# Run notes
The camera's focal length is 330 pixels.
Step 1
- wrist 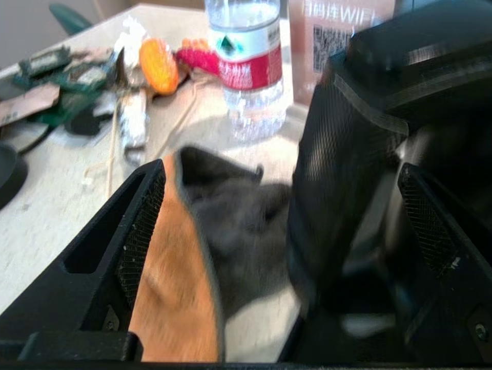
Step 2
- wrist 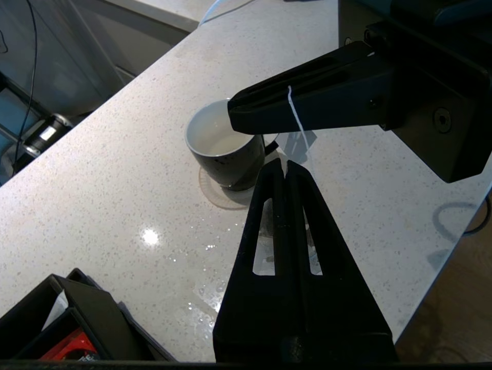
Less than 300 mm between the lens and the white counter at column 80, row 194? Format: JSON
{"value": false}
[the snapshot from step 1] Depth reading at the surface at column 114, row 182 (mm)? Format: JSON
{"value_mm": 350}
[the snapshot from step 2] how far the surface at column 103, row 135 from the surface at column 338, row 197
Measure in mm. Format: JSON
{"value_mm": 404}
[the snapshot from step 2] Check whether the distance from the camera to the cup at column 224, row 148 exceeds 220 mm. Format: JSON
{"value": true}
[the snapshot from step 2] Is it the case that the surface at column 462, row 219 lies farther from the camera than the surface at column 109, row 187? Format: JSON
{"value": false}
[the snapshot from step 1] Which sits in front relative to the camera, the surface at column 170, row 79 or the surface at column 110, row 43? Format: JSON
{"value": "surface at column 170, row 79"}
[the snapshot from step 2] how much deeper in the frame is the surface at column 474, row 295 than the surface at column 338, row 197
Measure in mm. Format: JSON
{"value_mm": 636}
